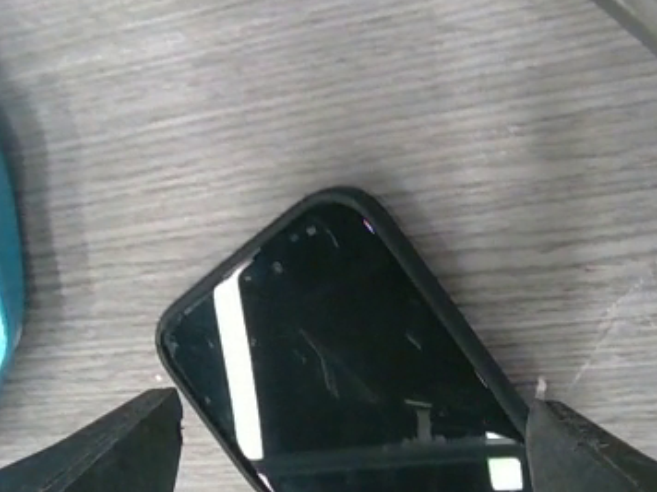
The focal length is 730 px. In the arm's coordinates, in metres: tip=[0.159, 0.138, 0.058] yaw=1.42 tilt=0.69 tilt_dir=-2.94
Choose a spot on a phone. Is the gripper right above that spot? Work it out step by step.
Phone: pixel (327, 358)
Going straight down, the gripper lands at: (398, 368)
Offset right in the picture ≈ -0.018 m
Offset up in the picture ≈ 0.001 m
Picture right, in the arm's axes = (cos(yaw), sin(yaw)) = (cos(1.42), sin(1.42)) = (0.150, 0.989)
Picture up, in the arm's axes = (-sin(yaw), cos(yaw)) = (-0.989, 0.150)
Move = offset right × picture right + offset up × picture up = -0.018 × (0.150, 0.989) + 0.001 × (-0.989, 0.150) = (-0.004, -0.018) m
New position = tip + move = (0.159, 0.138) + (-0.004, -0.018) = (0.155, 0.120) m
Length of the move = √((-0.004)² + (-0.018)²) = 0.018 m
Lined up (within 0.02 m)? 0.018 < 0.02, so yes
